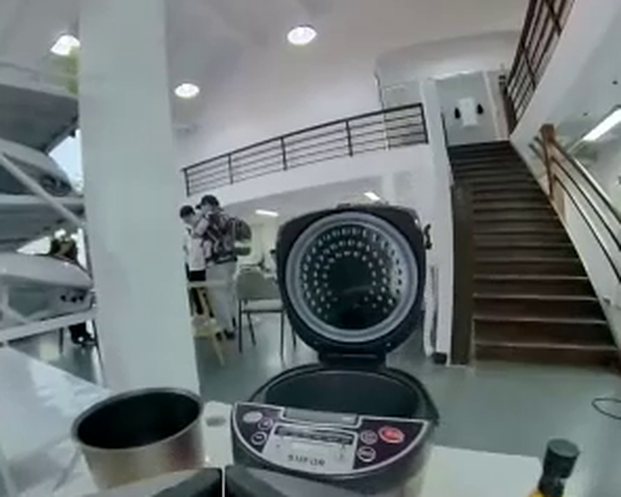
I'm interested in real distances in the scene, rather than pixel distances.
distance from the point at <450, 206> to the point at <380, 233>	2.01 m
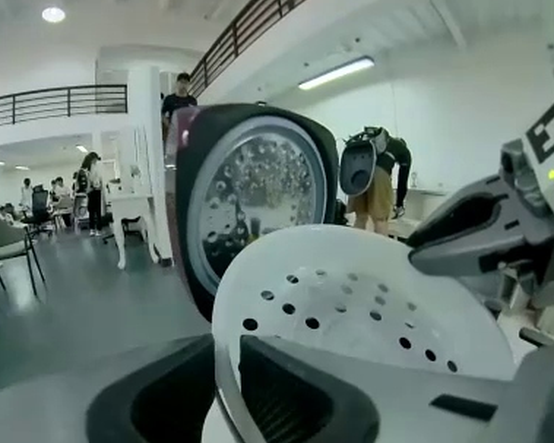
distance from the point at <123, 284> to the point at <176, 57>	5.68 m
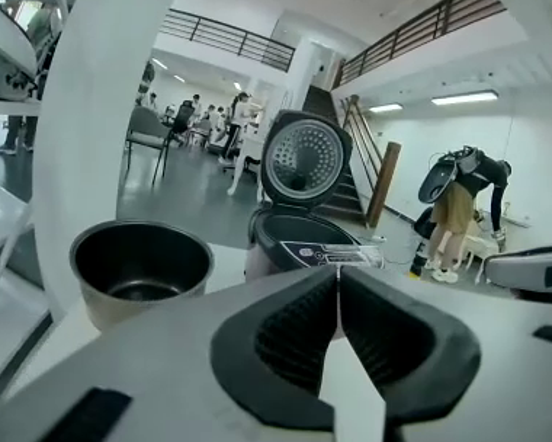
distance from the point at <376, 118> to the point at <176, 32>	5.73 m
